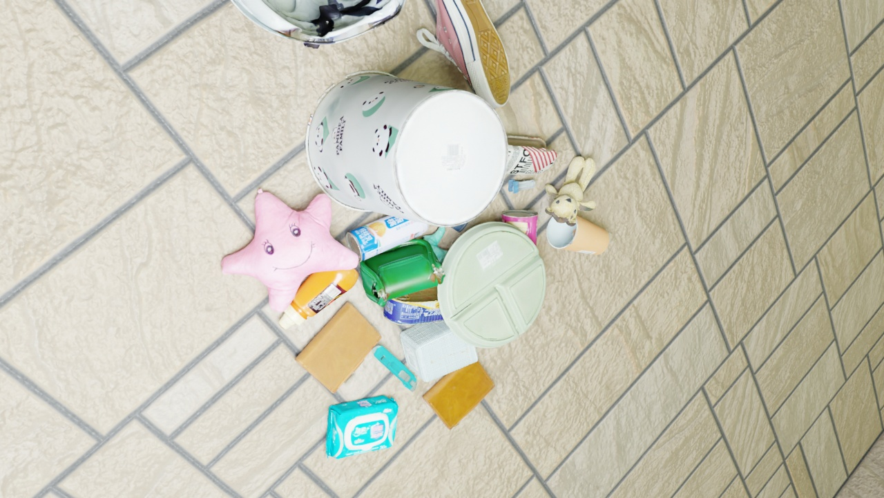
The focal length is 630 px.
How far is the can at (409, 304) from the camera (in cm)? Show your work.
Opposite edges: (383, 313), (438, 303)
Real span ≈ 10.0 cm
Span in pixels = √((438 − 383)² + (313 − 303)²) = 56 px
Depth = focal length × real span ÷ span in pixels = 630 × 10.0 ÷ 56 = 112.5 cm
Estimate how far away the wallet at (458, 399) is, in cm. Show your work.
Opposite edges: (435, 413), (484, 368)
Real span ≈ 13.0 cm
Span in pixels = √((484 − 435)² + (413 − 368)²) = 67 px
Depth = focal length × real span ÷ span in pixels = 630 × 13.0 ÷ 67 = 122.2 cm
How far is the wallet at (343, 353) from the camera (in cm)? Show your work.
Opposite edges: (366, 318), (313, 376)
Real span ≈ 13.5 cm
Span in pixels = √((366 − 313)² + (376 − 318)²) = 79 px
Depth = focal length × real span ÷ span in pixels = 630 × 13.5 ÷ 79 = 107.7 cm
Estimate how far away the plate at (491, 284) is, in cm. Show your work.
Opposite edges: (491, 221), (491, 347)
Real span ≈ 22.6 cm
Span in pixels = 347 − 221 = 126 px
Depth = focal length × real span ÷ span in pixels = 630 × 22.6 ÷ 126 = 113.0 cm
